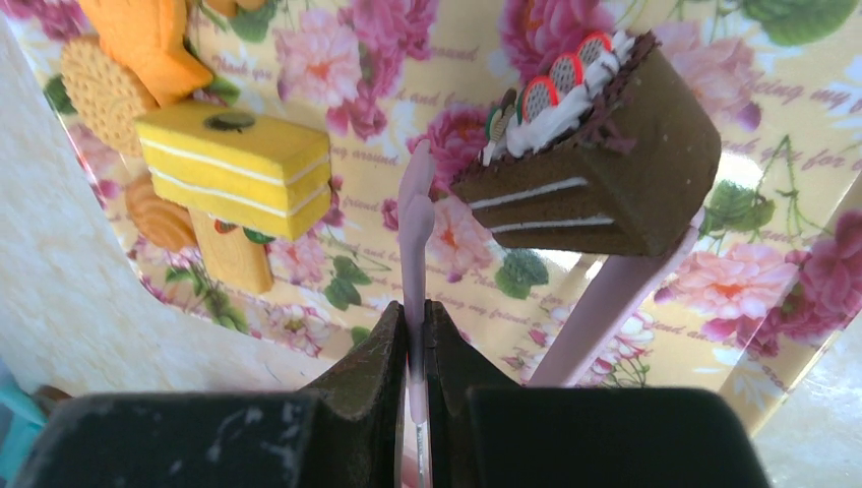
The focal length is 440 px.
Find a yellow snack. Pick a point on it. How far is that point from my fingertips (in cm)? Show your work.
Where the fingertips would meet: pixel (419, 307), depth ≈ 14.9 cm
Yellow snack: pixel (238, 163), depth ≈ 14.4 cm
Ahead = object depth − fingertip depth = 14.4 − 14.9 = -0.5 cm
Right of the fingertips ≈ -5.9 cm
Down from the fingertips ≈ -4.8 cm
Distance = √(ahead² + right² + down²) = √((-0.5)² + (-5.9)² + (-4.8)²) = 7.6 cm
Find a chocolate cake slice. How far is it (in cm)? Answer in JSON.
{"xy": [600, 195], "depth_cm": 8.7}
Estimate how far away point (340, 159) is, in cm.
16.1
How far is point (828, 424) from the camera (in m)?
0.157
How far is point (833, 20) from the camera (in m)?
0.095
